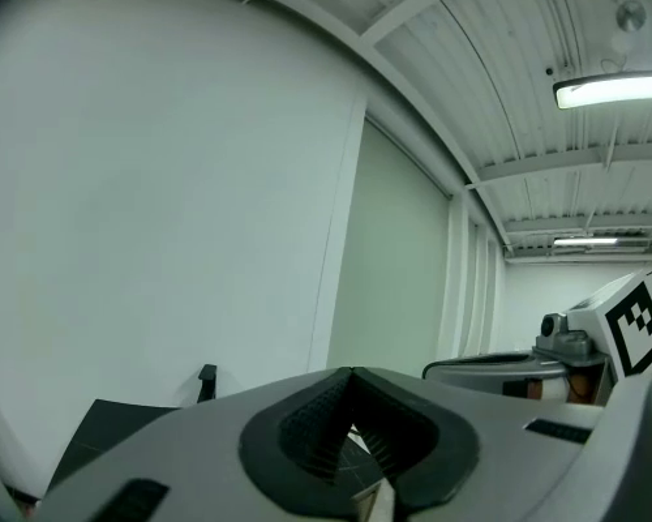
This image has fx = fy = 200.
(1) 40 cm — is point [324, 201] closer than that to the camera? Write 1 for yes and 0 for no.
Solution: 0
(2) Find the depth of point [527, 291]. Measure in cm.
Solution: Maybe 322.0 cm.
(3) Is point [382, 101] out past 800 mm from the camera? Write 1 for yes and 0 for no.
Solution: 1
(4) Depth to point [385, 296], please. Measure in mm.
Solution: Roughly 1350 mm from the viewpoint.
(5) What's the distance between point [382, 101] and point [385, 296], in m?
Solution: I'd say 1.478 m.
